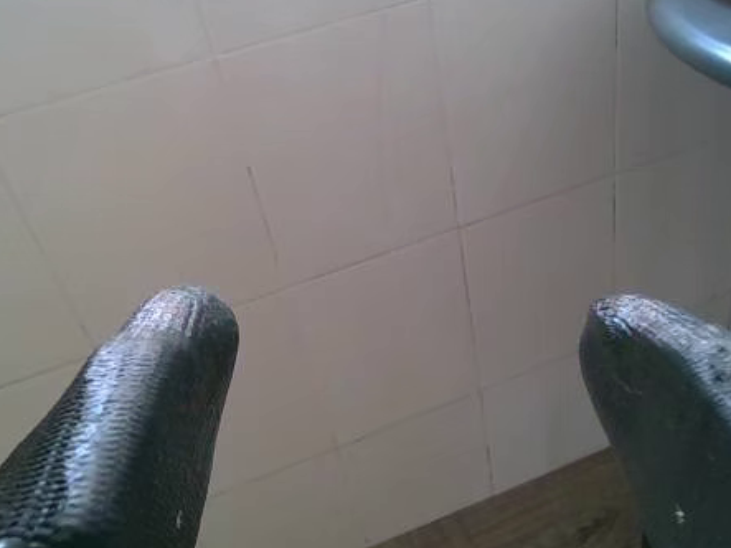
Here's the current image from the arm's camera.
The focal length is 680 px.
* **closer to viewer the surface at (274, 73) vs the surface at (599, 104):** surface at (274, 73)
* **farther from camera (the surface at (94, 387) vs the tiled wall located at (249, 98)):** tiled wall located at (249, 98)
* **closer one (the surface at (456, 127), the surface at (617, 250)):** surface at (456, 127)
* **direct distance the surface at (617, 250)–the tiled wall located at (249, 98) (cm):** 49.7
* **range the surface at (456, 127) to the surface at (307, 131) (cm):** 15.3
